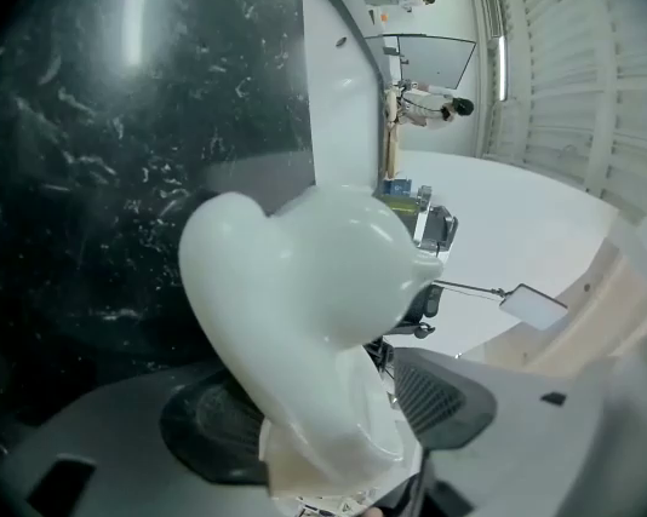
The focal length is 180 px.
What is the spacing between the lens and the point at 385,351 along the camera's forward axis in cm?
154.3

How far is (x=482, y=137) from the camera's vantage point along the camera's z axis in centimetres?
268.6

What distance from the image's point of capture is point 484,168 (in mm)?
826

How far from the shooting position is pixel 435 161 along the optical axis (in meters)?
0.938

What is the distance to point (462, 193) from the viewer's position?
37.86 inches

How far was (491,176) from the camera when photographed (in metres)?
0.824
